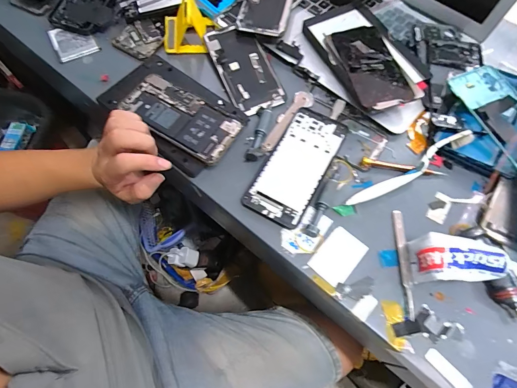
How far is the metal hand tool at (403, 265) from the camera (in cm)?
33.5
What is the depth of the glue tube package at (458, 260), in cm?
31.1
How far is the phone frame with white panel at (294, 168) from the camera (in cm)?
37.9
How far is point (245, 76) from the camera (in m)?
0.434
